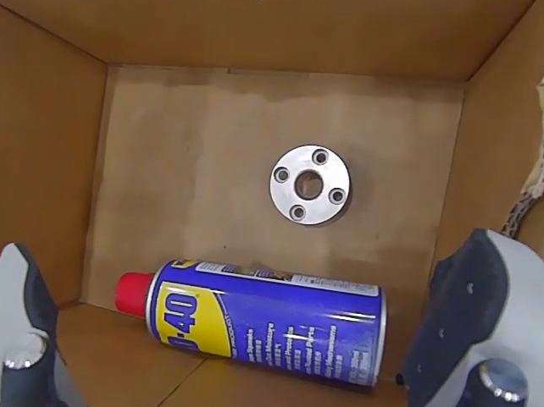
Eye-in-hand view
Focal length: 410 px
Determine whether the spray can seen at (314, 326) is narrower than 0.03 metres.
No
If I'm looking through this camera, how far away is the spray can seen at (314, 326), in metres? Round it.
Approx. 0.24 metres
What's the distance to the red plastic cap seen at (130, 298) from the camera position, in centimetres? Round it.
Approx. 30 centimetres
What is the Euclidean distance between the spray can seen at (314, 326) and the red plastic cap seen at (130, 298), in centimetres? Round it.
Approx. 14 centimetres
